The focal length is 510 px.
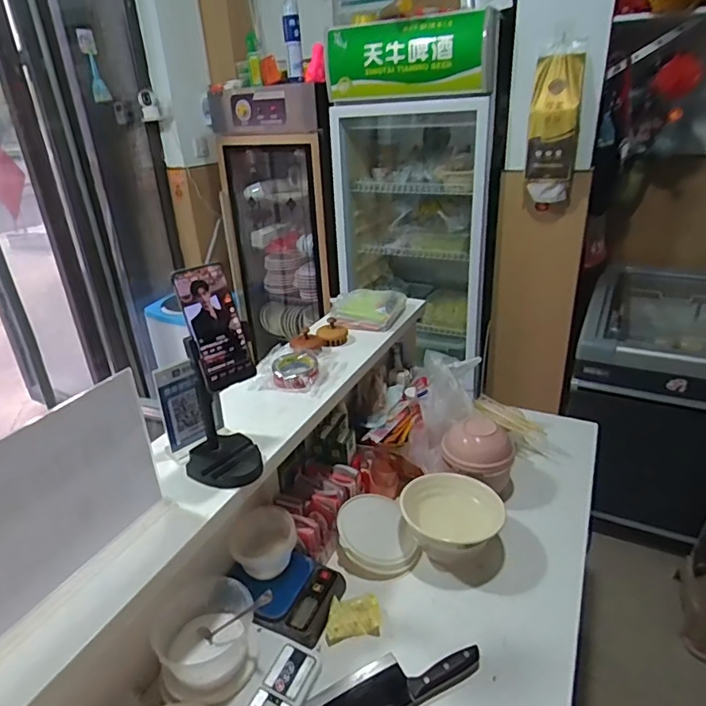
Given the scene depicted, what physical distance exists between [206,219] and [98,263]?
0.60 meters

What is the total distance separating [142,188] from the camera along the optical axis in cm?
259.1

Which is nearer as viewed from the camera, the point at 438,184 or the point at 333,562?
the point at 333,562

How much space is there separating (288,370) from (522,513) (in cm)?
58.2

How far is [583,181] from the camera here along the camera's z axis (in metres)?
1.71

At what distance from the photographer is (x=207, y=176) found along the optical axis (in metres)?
2.58

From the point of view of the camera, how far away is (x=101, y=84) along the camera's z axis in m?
2.16

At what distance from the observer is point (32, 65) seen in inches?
74.04

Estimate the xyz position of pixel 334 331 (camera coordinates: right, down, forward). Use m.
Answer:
(-0.043, -0.049, 1.180)

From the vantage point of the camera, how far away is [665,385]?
5.610 ft

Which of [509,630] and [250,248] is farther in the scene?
[250,248]

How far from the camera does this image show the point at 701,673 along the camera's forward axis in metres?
1.55

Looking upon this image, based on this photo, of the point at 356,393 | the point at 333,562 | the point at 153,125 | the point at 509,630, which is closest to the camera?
the point at 509,630

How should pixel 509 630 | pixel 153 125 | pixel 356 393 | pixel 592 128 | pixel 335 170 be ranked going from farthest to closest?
pixel 153 125, pixel 335 170, pixel 592 128, pixel 356 393, pixel 509 630

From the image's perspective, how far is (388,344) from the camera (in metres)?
1.24

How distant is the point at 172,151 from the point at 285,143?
59.0cm

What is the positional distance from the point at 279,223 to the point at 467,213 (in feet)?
4.20

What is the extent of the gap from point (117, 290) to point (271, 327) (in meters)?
0.75

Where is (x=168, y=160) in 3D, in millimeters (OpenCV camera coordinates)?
(-895, -937, 2490)

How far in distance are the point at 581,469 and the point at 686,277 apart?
1642 mm

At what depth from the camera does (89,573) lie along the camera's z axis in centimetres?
61.0

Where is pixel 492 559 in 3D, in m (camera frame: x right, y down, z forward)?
(0.266, 0.393, 0.976)

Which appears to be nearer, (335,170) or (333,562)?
(333,562)
